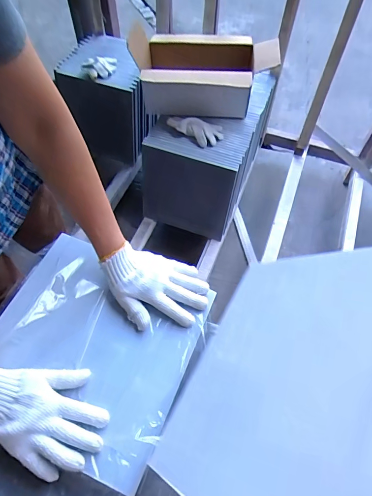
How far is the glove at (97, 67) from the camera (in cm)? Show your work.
Edges: (81, 68), (117, 63)
Physical size ≈ 14.0 cm
Size in the image = √((117 - 81)² + (68 - 63)²) = 36 px
Focal length ≈ 340 px
Depth = focal length × physical size / size in the image = 340 × 14.0 / 36 = 132.2 cm
